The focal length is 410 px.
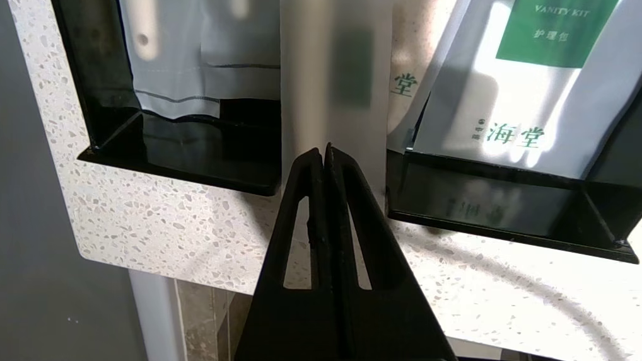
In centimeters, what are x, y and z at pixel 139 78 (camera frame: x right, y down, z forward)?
(-8.0, -4.5, 17.5)

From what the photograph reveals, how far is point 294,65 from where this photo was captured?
0.141m

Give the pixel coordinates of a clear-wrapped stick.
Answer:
(337,45)

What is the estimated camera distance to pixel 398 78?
0.160m

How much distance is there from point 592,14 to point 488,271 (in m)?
0.131

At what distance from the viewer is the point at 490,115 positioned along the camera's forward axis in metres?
0.159

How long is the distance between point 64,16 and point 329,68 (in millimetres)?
93

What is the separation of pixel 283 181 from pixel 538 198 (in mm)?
99

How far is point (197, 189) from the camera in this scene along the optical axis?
0.723ft

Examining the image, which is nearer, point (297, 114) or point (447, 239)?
point (297, 114)

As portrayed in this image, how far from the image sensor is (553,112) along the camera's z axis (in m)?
0.155

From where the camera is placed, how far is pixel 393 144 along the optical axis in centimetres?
17.6

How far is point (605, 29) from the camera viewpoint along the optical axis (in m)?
0.137

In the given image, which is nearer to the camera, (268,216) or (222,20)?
(222,20)

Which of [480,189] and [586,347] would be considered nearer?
[480,189]

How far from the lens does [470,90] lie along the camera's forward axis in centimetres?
15.6

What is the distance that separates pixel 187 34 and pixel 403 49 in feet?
0.276

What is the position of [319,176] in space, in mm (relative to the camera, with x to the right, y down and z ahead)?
(-1, -1, 120)
